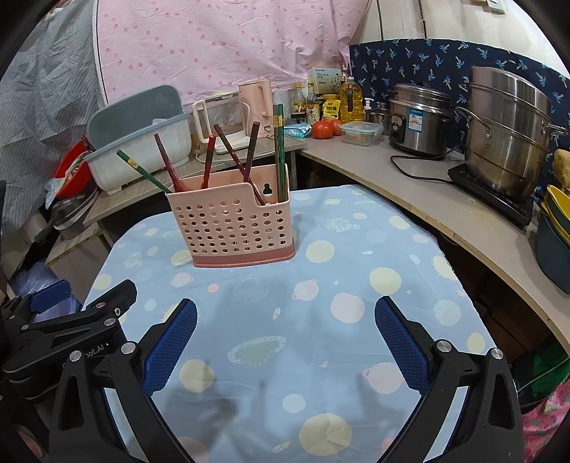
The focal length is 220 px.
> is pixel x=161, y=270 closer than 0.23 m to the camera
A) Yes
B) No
B
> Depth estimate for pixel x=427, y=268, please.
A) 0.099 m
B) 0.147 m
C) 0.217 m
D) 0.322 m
D
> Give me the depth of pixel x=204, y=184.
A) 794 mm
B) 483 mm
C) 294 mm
C
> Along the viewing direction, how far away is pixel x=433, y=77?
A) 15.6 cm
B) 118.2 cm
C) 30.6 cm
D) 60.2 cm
D
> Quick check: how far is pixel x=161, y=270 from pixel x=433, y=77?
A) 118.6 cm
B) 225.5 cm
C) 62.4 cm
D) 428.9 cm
A
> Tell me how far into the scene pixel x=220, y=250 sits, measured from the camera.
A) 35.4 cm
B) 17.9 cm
A
